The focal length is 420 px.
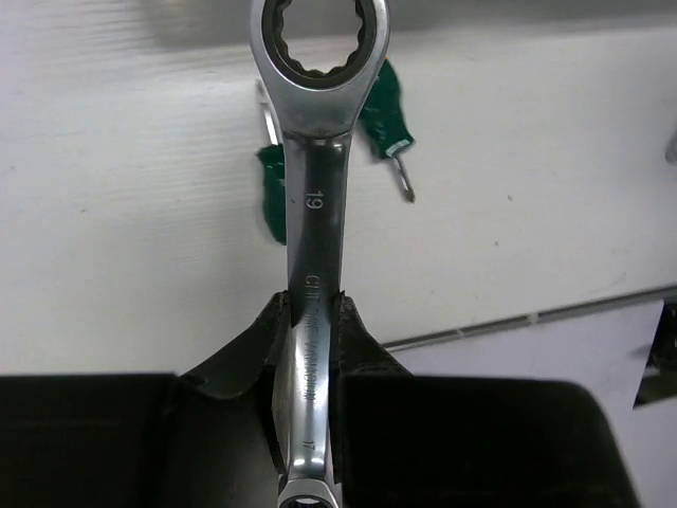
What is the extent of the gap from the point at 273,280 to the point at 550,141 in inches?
8.63

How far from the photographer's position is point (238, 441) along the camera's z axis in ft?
0.18

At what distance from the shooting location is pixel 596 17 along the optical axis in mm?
268

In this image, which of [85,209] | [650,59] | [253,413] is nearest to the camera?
[253,413]

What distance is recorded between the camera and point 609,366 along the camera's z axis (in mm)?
380

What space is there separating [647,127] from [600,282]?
0.12m

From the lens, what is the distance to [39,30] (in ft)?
0.70

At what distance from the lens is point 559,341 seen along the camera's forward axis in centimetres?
35.6

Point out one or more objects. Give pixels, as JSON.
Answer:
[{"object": "ring wrench", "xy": [317, 201]}]

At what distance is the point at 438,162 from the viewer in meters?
0.28

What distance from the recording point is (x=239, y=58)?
237mm

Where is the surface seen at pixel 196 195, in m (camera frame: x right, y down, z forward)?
(-0.084, -0.039, 0.258)

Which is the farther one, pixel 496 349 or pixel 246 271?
pixel 496 349

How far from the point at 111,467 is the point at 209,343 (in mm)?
277

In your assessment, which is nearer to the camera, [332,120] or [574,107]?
[332,120]

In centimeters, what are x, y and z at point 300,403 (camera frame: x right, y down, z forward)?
(-1.0, 5.1, 14.4)

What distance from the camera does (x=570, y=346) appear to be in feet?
1.18

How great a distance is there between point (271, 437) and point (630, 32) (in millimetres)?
344
